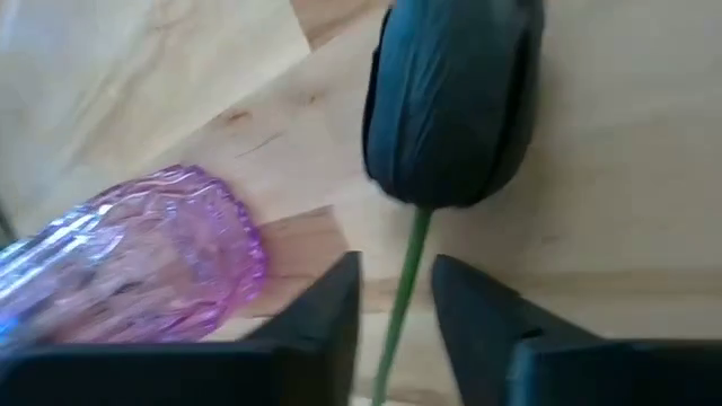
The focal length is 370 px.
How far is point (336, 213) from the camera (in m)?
0.125
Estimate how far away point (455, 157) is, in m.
0.069
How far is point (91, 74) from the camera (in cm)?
16.7
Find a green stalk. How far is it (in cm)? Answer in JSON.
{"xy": [414, 236], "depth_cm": 10.9}
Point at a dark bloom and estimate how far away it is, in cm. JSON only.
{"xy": [452, 86], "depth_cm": 6.4}
